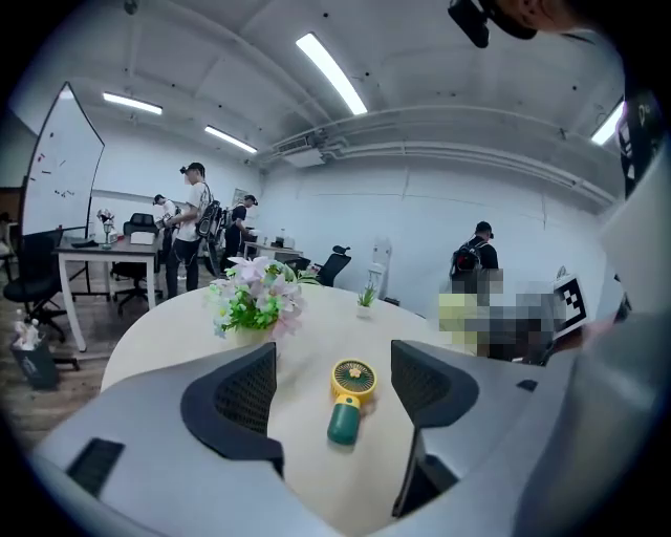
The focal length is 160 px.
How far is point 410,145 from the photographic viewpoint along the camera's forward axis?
6.812ft

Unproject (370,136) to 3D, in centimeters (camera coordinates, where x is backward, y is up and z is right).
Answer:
(-260.0, 260.7, 71.3)

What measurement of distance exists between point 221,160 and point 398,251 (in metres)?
5.208

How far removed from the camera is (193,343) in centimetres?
25.8

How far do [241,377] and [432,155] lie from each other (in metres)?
3.270

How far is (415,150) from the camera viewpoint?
2125 mm

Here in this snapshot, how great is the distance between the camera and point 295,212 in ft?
13.161

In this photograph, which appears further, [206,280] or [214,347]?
[206,280]

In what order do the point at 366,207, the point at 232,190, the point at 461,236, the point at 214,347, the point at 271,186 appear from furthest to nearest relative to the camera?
the point at 271,186 → the point at 232,190 → the point at 366,207 → the point at 461,236 → the point at 214,347

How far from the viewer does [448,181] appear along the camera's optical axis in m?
2.282

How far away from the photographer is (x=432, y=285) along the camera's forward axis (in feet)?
7.921

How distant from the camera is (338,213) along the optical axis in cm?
335.5

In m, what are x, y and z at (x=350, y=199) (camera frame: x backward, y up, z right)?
(-3.223, 1.447, 0.338)

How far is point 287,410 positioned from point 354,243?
306.2 cm

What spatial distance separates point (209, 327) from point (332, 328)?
0.346 m

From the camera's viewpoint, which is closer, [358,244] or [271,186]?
[358,244]

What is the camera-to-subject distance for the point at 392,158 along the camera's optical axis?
2.771 m

